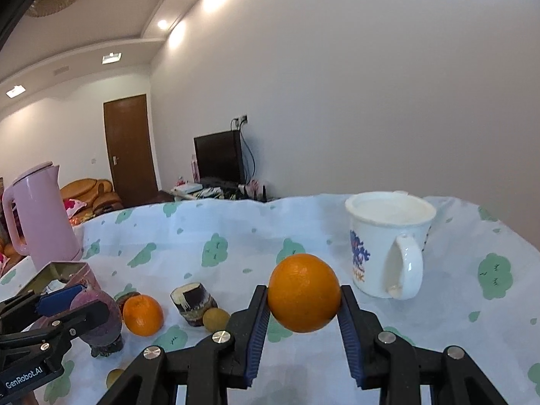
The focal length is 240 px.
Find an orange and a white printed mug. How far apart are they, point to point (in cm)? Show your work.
Orange: pixel (303, 292), depth ≈ 9.9 cm
White printed mug: pixel (386, 247), depth ≈ 21.1 cm
Offset in the image plane ≈ 8.0 cm
Depth offset = 21.1 − 9.9 = 11.2 cm
Straight-line distance = √(offset in the image plane² + depth offset²) = √(8.0² + 11.2²) = 13.8 cm
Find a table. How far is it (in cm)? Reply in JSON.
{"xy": [490, 332], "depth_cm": 15.7}
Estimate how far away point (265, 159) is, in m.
1.700
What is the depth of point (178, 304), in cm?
20.2
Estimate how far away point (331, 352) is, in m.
0.184
